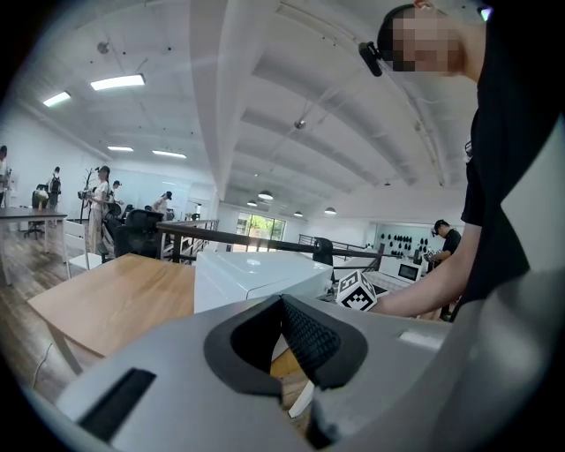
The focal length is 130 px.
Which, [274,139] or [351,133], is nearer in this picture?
[351,133]

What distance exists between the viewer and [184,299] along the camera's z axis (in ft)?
1.594

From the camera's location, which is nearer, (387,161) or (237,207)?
(387,161)

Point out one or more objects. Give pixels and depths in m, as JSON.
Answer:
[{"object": "microwave", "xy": [257, 273], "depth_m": 0.336}]

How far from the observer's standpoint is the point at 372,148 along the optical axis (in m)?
3.066

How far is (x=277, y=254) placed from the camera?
0.646m

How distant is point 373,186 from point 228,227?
21.047 ft

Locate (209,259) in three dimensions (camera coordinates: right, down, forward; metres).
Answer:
(-0.211, 0.090, 0.358)

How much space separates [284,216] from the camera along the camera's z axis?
6049 millimetres

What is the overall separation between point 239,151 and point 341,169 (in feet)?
12.165

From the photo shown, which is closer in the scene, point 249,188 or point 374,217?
point 374,217

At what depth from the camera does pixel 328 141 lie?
330.2 centimetres

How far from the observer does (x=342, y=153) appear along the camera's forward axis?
145.03 inches

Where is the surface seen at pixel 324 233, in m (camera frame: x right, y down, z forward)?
(1.944, 0.241, 5.982)

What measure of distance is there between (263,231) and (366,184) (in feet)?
16.473

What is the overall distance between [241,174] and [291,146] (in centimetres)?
276.7

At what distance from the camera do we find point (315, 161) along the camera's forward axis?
4.478 metres

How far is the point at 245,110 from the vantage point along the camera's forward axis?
257.3 centimetres
